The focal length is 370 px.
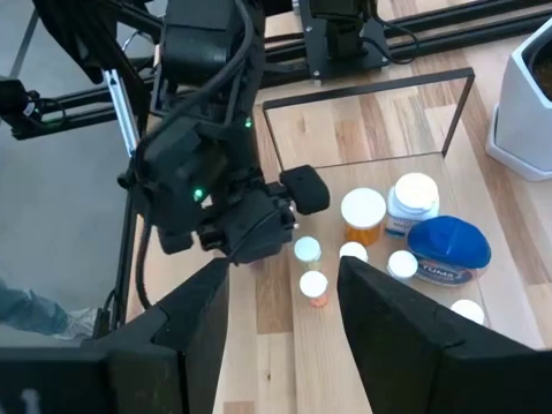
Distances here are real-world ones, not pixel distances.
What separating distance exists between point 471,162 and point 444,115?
0.084m

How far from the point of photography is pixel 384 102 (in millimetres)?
587

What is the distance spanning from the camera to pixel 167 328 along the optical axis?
6.4 centimetres

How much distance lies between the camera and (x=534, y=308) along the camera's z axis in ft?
1.393

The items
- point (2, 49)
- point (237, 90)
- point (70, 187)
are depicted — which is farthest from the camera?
point (2, 49)

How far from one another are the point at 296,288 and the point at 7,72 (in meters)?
2.535

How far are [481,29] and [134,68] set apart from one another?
21.50 inches

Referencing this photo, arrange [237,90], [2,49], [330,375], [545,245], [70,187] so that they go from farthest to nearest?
[2,49] → [70,187] → [545,245] → [330,375] → [237,90]

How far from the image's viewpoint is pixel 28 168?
1736mm

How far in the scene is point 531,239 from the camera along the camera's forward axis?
1.501 ft

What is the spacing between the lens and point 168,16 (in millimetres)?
278

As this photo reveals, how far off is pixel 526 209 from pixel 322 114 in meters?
0.302

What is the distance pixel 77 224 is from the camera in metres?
1.537

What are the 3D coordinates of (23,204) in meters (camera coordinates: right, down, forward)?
(-1.171, -0.011, 1.640)

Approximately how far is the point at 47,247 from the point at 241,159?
1.521 metres

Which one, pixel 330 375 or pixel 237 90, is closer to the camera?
pixel 237 90

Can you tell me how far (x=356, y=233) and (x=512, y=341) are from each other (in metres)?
0.353

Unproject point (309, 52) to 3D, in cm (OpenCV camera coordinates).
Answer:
(5.4, -25.7, 62.7)

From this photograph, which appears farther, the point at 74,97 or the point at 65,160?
the point at 65,160

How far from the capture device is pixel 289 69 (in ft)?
2.055

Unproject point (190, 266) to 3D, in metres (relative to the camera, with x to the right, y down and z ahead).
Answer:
(-0.121, 0.085, 0.520)

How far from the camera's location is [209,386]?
0.268 feet

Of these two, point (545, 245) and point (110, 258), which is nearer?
point (545, 245)
